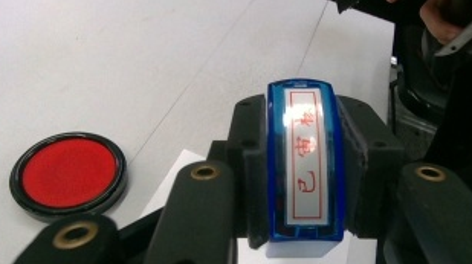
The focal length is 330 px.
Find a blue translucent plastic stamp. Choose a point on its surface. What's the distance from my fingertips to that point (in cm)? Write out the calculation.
Where the fingertips would meet: at (291, 141), depth ≈ 10.8 cm
Blue translucent plastic stamp: at (306, 203), depth ≈ 9.6 cm
Ahead = object depth - fingertip depth = 9.6 - 10.8 = -1.2 cm
Right of the fingertips ≈ 0.4 cm
Down from the fingertips ≈ 1.8 cm
Total distance = √(ahead² + right² + down²) = √((-1.2)² + 0.4² + 1.8²) = 2.2 cm
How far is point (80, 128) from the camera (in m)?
0.258
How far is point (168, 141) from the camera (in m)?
0.271
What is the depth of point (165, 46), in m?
0.342
